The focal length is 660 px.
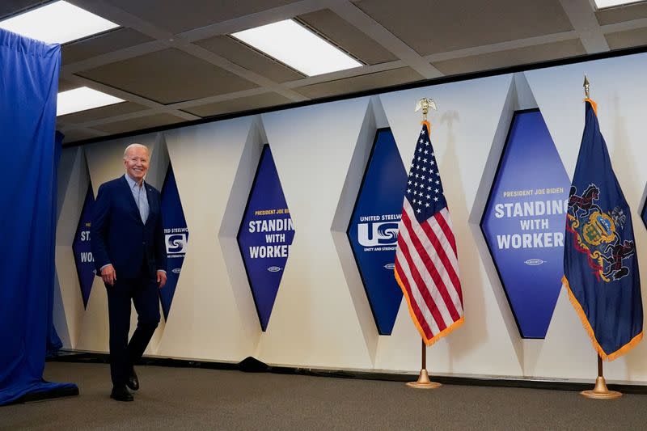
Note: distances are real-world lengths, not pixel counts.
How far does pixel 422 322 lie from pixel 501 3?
8.39 feet

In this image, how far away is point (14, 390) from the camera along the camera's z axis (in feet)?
13.8

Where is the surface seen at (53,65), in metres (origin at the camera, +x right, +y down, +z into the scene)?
(-1.88, -1.05, 4.62)

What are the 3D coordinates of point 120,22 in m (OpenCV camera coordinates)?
(-1.46, -1.40, 4.78)

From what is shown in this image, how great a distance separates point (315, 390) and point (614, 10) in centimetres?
351

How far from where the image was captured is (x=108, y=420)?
372cm

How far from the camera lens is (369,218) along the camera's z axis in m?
6.68

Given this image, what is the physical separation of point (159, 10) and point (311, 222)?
9.26ft

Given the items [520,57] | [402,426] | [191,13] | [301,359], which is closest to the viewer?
[402,426]

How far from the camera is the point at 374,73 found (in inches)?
234

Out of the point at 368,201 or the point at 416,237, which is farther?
the point at 368,201

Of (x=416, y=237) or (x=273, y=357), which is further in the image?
(x=273, y=357)

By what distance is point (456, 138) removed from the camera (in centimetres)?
607

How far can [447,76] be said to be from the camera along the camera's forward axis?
603cm

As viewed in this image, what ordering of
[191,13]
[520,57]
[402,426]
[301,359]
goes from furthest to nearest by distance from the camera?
1. [301,359]
2. [520,57]
3. [191,13]
4. [402,426]

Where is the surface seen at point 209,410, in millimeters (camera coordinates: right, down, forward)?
(-708, 1215, 4129)

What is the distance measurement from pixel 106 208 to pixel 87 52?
1692 millimetres

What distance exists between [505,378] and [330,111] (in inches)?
121

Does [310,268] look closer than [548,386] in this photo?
No

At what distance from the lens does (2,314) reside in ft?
13.8

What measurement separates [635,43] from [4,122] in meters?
4.65

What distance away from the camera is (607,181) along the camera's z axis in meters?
4.99

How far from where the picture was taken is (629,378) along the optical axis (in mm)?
5117
